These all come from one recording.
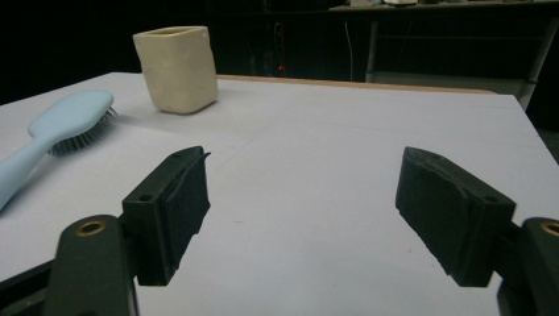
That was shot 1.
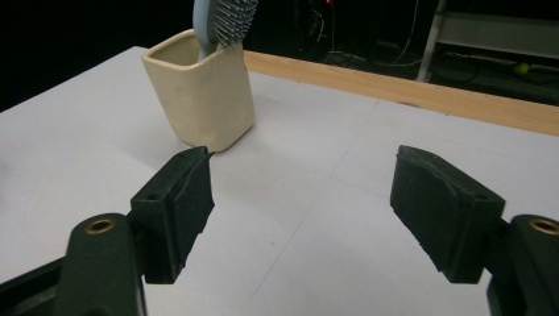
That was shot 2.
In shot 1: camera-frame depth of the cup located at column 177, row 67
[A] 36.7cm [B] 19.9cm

A

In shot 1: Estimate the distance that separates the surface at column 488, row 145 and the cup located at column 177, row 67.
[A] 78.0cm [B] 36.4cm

B

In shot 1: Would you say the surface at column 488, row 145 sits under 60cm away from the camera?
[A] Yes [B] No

A

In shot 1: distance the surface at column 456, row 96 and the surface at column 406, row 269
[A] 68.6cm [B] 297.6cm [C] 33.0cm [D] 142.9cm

C

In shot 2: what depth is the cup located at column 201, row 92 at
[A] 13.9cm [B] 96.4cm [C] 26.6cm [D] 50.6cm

C

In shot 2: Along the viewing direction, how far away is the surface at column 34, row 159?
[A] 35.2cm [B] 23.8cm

A

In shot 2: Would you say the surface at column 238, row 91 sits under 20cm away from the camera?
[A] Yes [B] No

B

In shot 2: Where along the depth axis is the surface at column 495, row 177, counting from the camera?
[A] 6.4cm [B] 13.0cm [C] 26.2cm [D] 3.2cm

C

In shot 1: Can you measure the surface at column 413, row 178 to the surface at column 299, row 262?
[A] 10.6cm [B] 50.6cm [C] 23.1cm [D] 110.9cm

A

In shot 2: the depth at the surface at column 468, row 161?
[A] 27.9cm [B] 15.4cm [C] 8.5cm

A

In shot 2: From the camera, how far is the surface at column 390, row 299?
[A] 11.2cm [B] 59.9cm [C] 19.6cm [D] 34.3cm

C

